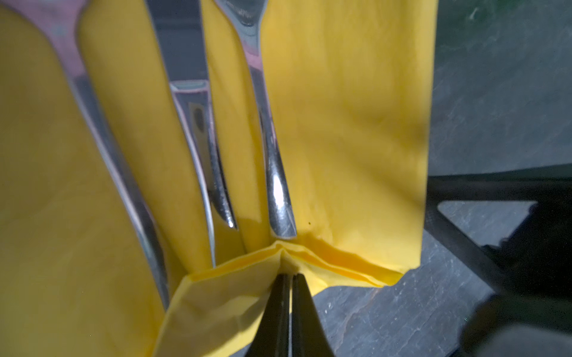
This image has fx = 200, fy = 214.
**Question:** For the thin yellow paper napkin at column 348, row 55, the stationary target, which direction must the slim shiny metal fork at column 54, row 15 be moved horizontally in the image?
**Answer:** Right.

**Question:** If we drive the gripper forward 19 millimeters, do the fingertips go past the point where they'd be even with the thin yellow paper napkin at column 348, row 55?
**Answer:** No.

**Question:** Horizontal direction for moving the knife at column 175, row 15 to the slim shiny metal fork at column 54, row 15? (left/right)
**Answer:** Left.

**Question:** In the photo, which way is toward the thin yellow paper napkin at column 348, row 55 for the gripper, vertically speaking?
**Answer:** Up.

**Question:** The slim shiny metal fork at column 54, row 15 stays put; to reach it, must the thin yellow paper napkin at column 348, row 55 move farther from the camera or closer to it?
**Answer:** Closer.

